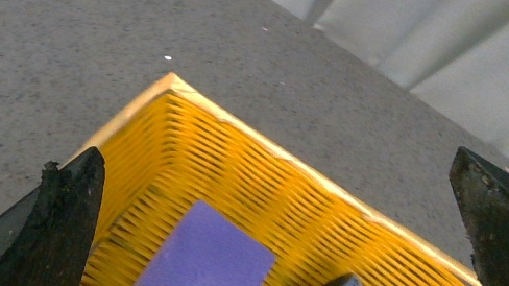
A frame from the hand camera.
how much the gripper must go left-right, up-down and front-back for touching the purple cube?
28 mm to the left, 140 mm down, 65 mm forward
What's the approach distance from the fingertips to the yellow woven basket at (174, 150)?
172 mm
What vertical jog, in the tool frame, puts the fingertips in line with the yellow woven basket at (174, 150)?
135 mm down
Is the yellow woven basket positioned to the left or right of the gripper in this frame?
left
